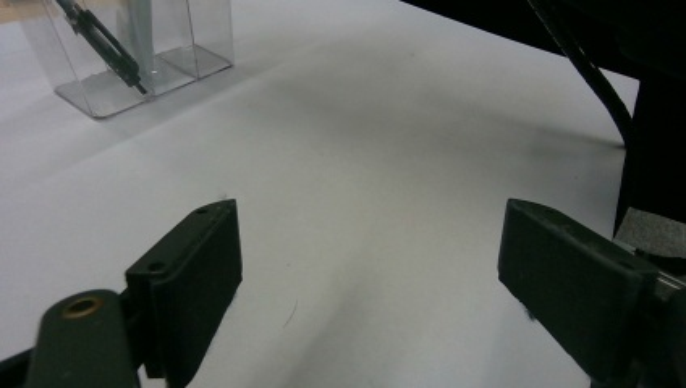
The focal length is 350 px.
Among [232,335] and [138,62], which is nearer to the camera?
[232,335]

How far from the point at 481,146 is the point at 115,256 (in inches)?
10.08

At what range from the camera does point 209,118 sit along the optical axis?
25.6 centimetres

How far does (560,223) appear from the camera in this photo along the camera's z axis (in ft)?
0.265

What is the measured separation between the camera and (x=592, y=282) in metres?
0.068

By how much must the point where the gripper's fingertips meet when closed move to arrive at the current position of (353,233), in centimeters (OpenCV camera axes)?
(-0.4, 1.6, 8.6)

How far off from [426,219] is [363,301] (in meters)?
0.071

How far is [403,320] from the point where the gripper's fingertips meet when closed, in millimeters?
78

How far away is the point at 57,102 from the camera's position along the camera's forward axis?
24.7 centimetres

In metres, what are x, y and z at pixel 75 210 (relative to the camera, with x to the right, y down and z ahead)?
(-0.141, 0.009, 0.184)

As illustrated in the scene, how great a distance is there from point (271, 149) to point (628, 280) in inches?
8.26

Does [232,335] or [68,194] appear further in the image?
[68,194]

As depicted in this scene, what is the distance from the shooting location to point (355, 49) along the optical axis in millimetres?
376

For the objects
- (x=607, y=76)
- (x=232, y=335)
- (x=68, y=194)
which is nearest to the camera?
(x=232, y=335)

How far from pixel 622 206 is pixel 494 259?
14.2 cm

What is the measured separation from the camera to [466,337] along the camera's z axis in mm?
164

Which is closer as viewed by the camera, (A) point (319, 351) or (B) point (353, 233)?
(A) point (319, 351)

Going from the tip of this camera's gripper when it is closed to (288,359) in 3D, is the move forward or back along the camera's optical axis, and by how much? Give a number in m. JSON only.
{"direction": "forward", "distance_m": 0.033}

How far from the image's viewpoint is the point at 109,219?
0.601 feet

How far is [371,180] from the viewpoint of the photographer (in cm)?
23.2

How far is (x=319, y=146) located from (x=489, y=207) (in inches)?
4.83

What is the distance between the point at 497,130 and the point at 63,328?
0.311 metres

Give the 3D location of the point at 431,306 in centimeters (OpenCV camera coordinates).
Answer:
(4.4, 5.6, 17.3)

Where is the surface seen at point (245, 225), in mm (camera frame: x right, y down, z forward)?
(-53, 18, 192)

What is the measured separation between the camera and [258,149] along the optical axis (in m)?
0.239

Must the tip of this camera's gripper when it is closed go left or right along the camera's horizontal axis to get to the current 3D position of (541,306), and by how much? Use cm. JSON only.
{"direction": "right", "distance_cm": 3.7}

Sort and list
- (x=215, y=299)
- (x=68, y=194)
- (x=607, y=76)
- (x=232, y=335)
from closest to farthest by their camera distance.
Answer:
(x=215, y=299)
(x=232, y=335)
(x=68, y=194)
(x=607, y=76)
